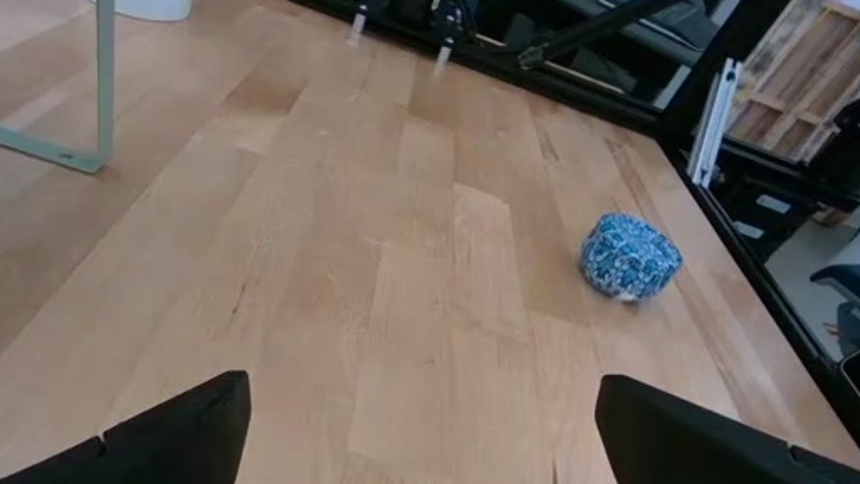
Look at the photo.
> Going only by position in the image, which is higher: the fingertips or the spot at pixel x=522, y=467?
the fingertips
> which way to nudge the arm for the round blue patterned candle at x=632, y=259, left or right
right
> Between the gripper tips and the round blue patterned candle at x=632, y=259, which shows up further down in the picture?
the gripper tips
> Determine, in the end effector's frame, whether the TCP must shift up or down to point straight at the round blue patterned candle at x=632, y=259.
down
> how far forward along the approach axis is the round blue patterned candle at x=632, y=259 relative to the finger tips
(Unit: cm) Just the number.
25.5
